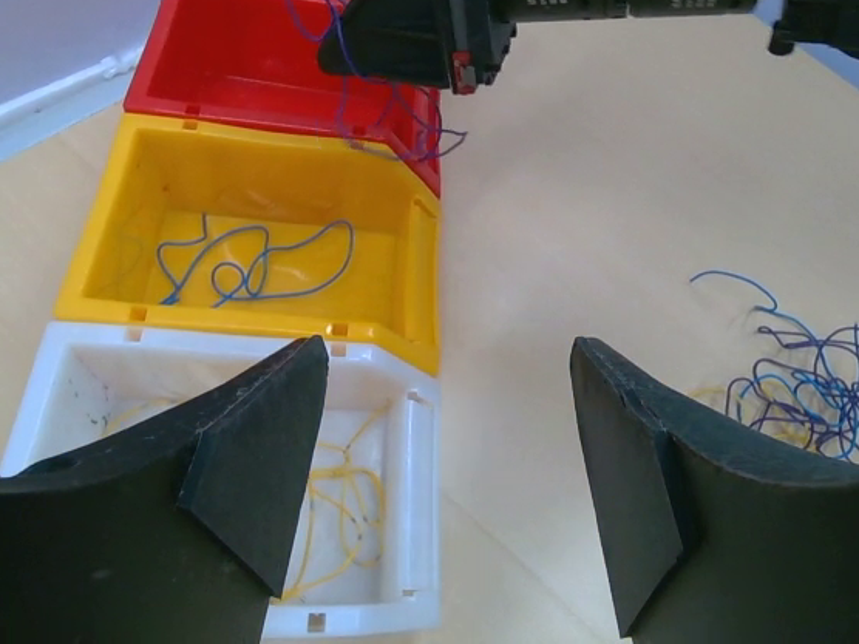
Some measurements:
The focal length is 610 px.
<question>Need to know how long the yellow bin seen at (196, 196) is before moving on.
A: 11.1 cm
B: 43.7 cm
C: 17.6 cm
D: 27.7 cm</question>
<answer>C</answer>
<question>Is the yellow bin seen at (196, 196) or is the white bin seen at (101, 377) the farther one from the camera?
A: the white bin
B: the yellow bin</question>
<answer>B</answer>
